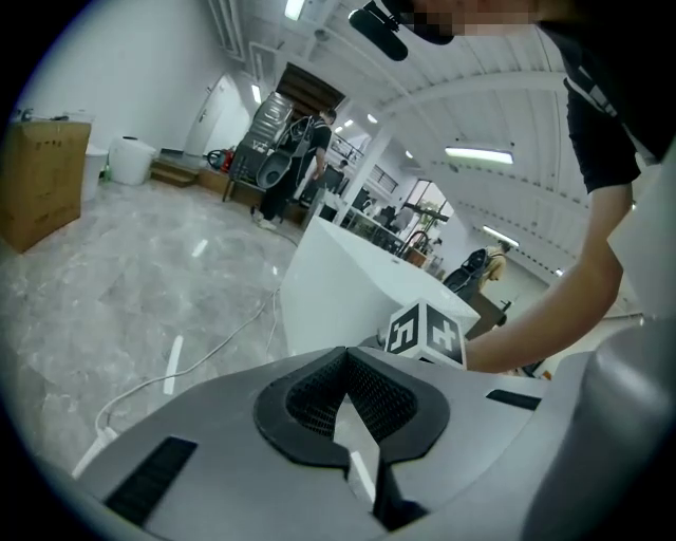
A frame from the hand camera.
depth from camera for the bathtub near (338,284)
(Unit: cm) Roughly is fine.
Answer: 52 cm
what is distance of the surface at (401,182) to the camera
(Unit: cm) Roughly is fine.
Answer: 717 cm
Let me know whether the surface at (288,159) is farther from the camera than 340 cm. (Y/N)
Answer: N
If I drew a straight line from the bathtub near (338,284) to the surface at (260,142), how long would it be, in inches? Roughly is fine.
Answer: 116 in
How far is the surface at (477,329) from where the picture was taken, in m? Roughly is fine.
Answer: 1.57 m
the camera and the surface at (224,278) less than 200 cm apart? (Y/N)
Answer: Y
